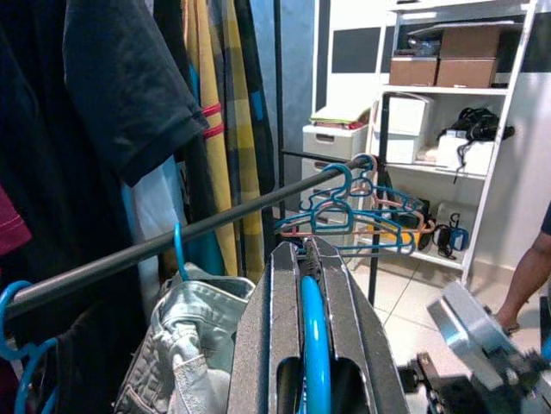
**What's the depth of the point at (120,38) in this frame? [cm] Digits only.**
33.9

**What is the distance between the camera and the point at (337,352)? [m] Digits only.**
0.067

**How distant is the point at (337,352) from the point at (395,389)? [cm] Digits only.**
1.2

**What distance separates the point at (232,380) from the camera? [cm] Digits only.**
6.5

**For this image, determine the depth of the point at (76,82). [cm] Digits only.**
34.0

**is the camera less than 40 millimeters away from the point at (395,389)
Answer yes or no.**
No

